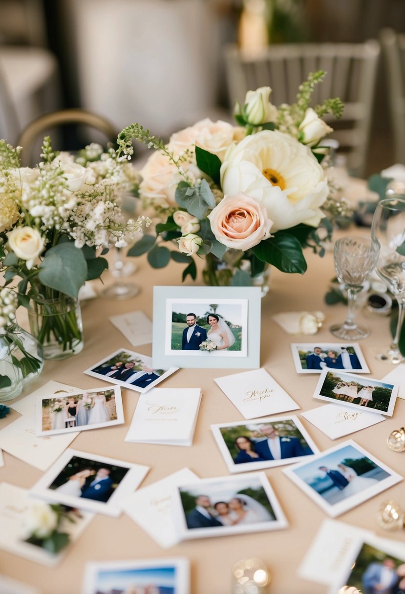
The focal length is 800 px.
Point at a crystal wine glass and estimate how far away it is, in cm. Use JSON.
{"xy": [353, 277], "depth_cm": 109.6}
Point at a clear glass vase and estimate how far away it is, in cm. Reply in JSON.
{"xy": [57, 325], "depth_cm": 108.8}
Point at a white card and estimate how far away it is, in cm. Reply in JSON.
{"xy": [256, 393], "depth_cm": 102.6}
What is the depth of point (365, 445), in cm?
95.3
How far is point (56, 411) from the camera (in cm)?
100.0
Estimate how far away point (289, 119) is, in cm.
119.0
